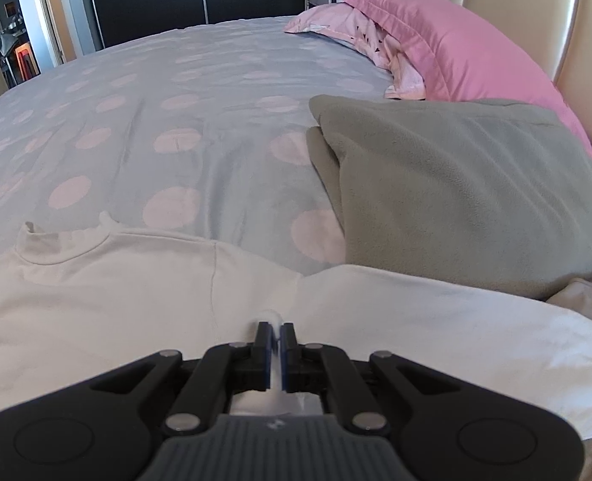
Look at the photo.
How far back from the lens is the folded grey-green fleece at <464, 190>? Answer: 26.1 cm
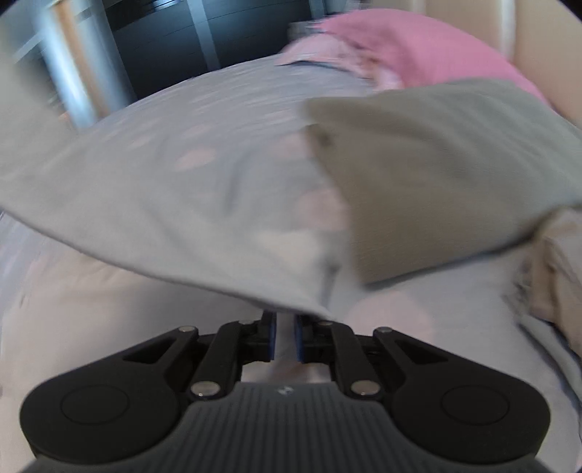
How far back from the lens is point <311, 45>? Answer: 77.7 cm
